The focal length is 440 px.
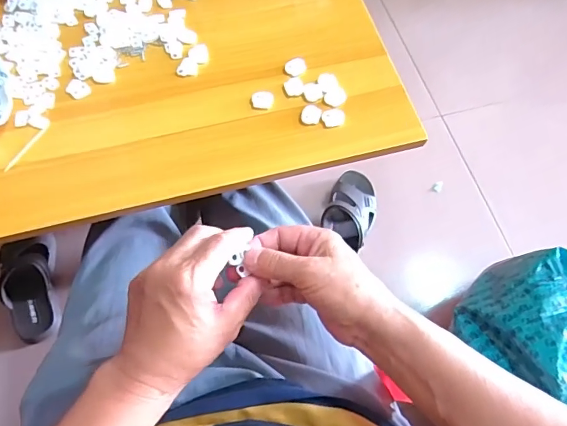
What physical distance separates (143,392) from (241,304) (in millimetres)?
94

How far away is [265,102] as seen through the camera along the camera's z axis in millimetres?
481

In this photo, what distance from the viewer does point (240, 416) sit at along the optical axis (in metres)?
0.392

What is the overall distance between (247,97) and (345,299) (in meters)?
0.259

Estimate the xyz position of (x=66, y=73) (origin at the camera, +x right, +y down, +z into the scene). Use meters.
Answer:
(-0.244, -0.156, 0.495)

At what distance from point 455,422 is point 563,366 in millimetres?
346

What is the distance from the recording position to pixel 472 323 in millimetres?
661

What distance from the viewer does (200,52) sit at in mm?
510

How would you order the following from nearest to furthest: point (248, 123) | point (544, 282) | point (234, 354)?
1. point (234, 354)
2. point (248, 123)
3. point (544, 282)

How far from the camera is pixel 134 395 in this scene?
0.311 meters

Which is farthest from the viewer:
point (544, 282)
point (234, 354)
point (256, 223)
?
point (544, 282)

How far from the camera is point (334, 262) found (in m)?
0.348

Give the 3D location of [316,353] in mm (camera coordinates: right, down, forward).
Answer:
(33, 139, 438)

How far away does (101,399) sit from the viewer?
1.017 ft

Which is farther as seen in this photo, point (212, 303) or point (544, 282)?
point (544, 282)

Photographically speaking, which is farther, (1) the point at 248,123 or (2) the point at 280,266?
(1) the point at 248,123

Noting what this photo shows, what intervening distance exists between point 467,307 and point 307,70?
0.445 m

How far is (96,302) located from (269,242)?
0.702 feet

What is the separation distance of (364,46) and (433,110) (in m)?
0.687

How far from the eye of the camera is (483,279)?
748 millimetres

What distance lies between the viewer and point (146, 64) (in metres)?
0.504

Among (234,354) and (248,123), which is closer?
(234,354)

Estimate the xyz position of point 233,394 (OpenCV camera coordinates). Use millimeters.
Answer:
(-46, 166, 404)
